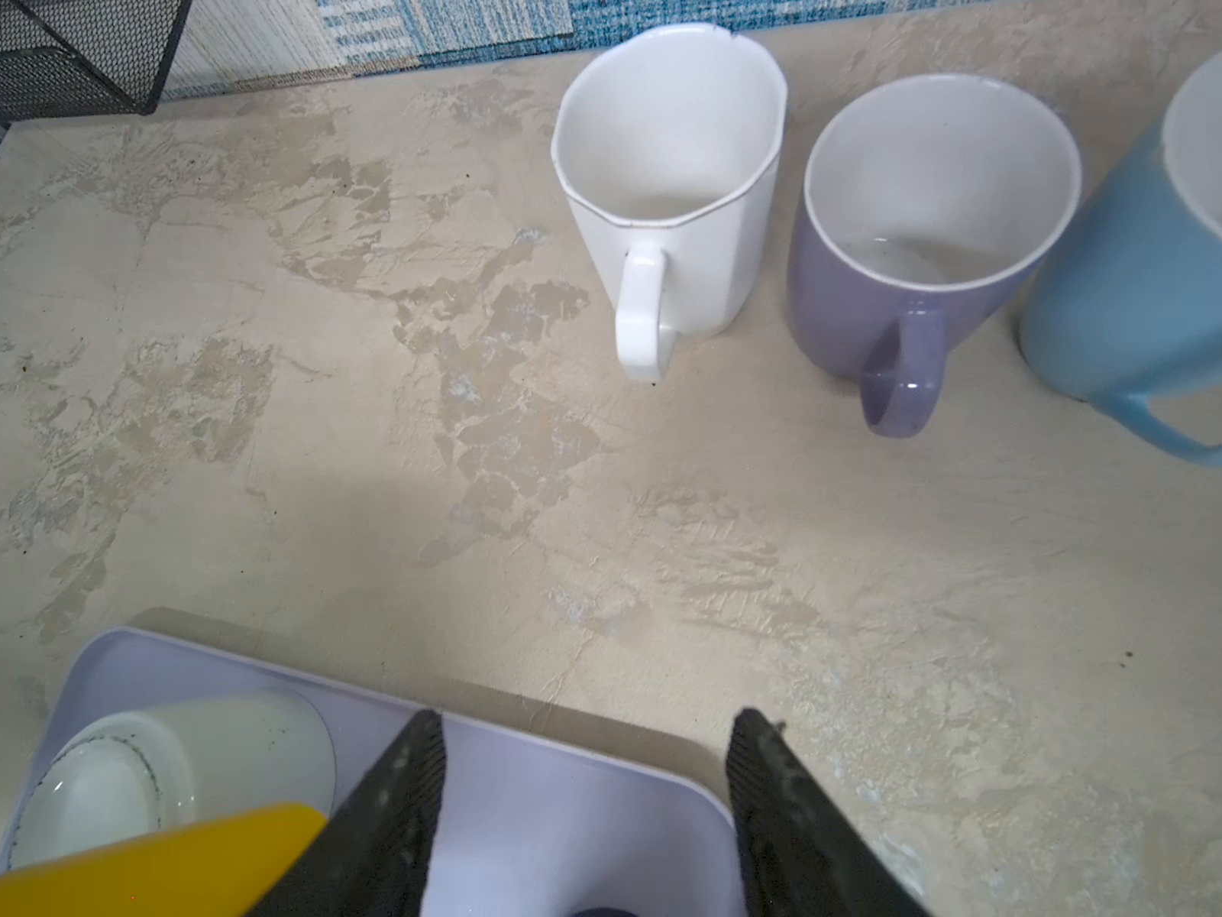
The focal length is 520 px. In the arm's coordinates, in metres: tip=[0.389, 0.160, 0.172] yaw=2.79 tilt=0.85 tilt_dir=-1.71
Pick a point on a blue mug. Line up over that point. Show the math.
Blue mug: at (1183, 281)
Going straight down, the gripper lands at: (662, 693)
Offset right in the image ≈ 0.171 m
Offset up in the image ≈ 0.112 m
Image right, in the arm's axes = (cos(yaw), sin(yaw)) = (cos(2.79), sin(2.79)) = (-0.939, 0.344)
Image up, in the arm's axes = (-sin(yaw), cos(yaw)) = (-0.344, -0.939)
Move = offset right × image right + offset up × image up = 0.171 × (-0.939, 0.344) + 0.112 × (-0.344, -0.939) = (-0.199, -0.046) m
New position = tip + move = (0.389, 0.160) + (-0.199, -0.046) = (0.190, 0.114) m
Distance to move = √((-0.199)² + (-0.046)²) = 0.204 m
Lined up already (within 0.02 m)? 0.204 ≥ 0.02, so no
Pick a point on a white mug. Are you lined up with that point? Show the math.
White mug: at (668, 128)
Going straight down, the gripper lands at: (662, 693)
Offset right in the image ≈ 0.025 m
Offset up in the image ≈ 0.217 m
Image right, in the arm's axes = (cos(yaw), sin(yaw)) = (cos(2.79), sin(2.79)) = (-0.939, 0.344)
Image up, in the arm's axes = (-sin(yaw), cos(yaw)) = (-0.344, -0.939)
Move = offset right × image right + offset up × image up = 0.025 × (-0.939, 0.344) + 0.217 × (-0.344, -0.939) = (-0.098, -0.195) m
New position = tip + move = (0.389, 0.160) + (-0.098, -0.195) = (0.291, -0.035) m
Distance to move = √((-0.098)² + (-0.195)²) = 0.218 m
Lined up (within 0.02 m)? 0.218 ≥ 0.02, so no
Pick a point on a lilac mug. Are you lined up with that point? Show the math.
Lilac mug: at (943, 176)
Going straight down, the gripper lands at: (662, 693)
Offset right in the image ≈ 0.138 m
Offset up in the image ≈ 0.196 m
Image right, in the arm's axes = (cos(yaw), sin(yaw)) = (cos(2.79), sin(2.79)) = (-0.939, 0.344)
Image up, in the arm's axes = (-sin(yaw), cos(yaw)) = (-0.344, -0.939)
Move = offset right × image right + offset up × image up = 0.138 × (-0.939, 0.344) + 0.196 × (-0.344, -0.939) = (-0.197, -0.137) m
New position = tip + move = (0.389, 0.160) + (-0.197, -0.137) = (0.192, 0.023) m
Distance to move = √((-0.197)² + (-0.137)²) = 0.240 m
Lined up (within 0.02 m)? 0.240 ≥ 0.02, so no
